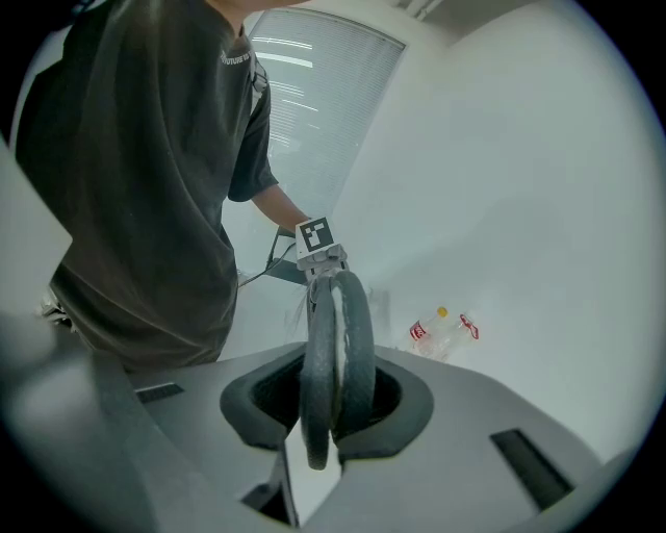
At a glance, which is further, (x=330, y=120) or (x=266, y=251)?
(x=266, y=251)

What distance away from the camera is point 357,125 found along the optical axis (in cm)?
89.1

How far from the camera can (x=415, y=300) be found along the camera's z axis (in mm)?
509

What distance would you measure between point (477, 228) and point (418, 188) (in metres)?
0.29

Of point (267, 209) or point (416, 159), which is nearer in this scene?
point (267, 209)

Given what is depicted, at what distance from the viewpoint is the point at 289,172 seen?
1076mm

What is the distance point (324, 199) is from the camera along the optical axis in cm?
119.1

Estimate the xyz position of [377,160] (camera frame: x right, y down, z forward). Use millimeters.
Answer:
(272, -627, 836)

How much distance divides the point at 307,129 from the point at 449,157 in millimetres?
966

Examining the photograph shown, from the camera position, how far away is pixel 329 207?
1227 mm

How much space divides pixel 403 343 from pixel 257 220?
51.14 inches

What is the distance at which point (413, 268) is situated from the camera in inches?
21.43

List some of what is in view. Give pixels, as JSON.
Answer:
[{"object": "slippers", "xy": [335, 344]}]

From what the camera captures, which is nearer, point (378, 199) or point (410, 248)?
point (410, 248)

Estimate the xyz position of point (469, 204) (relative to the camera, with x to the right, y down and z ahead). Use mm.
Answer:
(402, -175, 357)

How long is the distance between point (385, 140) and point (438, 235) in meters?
0.72

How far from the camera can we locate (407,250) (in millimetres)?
578

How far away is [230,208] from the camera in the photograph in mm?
1136
